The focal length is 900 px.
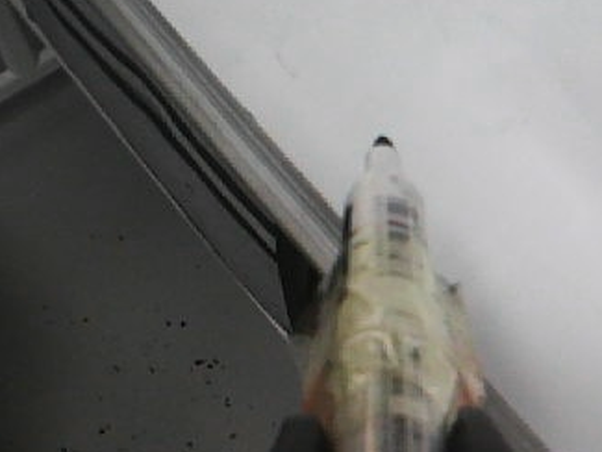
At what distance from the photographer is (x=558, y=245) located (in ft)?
0.841

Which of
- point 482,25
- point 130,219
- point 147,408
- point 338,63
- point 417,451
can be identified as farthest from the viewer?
point 130,219

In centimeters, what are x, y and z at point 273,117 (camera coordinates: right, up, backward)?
(-1.0, 3.8, -31.9)

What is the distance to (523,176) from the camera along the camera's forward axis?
260mm

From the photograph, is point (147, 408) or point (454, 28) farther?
point (147, 408)

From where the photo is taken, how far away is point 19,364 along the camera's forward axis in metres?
1.189

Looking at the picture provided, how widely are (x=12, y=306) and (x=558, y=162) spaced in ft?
3.517

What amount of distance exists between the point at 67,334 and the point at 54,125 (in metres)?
0.298

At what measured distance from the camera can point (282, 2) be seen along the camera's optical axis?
30.6 cm

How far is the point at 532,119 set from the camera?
0.254 meters

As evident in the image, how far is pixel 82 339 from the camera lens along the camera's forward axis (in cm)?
118.8

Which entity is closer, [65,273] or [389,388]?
[389,388]

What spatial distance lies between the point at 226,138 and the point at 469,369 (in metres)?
0.213

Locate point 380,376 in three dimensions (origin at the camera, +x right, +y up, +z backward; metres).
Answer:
(0.010, -0.019, -0.112)

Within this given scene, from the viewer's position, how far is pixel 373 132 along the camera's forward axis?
0.960ft

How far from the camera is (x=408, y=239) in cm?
14.2

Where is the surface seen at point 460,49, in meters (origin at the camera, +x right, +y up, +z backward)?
(0.047, 0.052, -0.265)

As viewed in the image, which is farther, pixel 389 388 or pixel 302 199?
pixel 302 199

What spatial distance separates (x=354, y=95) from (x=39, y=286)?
1.001 m

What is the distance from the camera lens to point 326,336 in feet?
0.417

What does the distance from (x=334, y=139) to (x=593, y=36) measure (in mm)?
97

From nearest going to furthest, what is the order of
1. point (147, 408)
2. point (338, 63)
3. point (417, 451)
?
point (417, 451), point (338, 63), point (147, 408)

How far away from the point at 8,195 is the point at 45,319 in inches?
7.32
